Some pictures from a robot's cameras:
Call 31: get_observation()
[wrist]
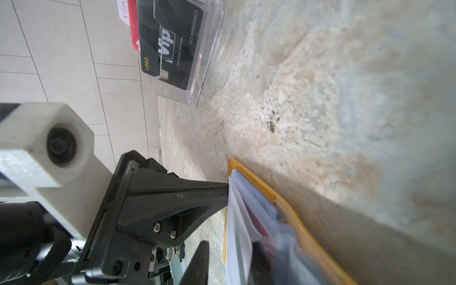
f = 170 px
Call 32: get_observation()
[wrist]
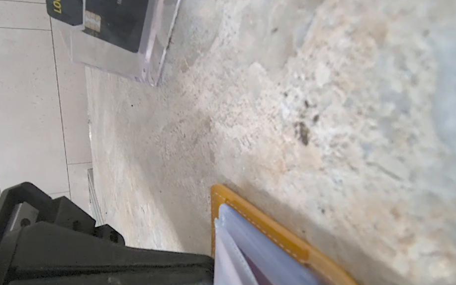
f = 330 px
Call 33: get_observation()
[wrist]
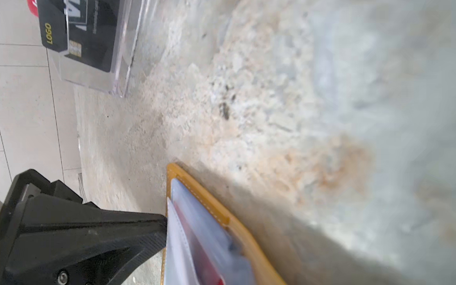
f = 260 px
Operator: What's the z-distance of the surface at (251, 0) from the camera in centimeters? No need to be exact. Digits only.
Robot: 9
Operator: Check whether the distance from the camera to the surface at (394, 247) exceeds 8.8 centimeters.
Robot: no
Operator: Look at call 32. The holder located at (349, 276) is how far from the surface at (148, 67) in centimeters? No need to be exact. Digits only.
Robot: 16
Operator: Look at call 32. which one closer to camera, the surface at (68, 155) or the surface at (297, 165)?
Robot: surface at (297, 165)
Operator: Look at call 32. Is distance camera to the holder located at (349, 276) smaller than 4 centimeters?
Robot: no
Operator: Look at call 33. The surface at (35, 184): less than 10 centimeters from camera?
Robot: no
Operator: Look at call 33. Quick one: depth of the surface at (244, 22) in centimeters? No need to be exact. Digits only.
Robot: 9
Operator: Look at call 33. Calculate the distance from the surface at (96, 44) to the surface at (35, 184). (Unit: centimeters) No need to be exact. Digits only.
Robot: 10
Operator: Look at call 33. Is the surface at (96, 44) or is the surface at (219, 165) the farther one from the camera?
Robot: surface at (96, 44)
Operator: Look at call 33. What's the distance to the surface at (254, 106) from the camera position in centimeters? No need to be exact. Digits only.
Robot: 9
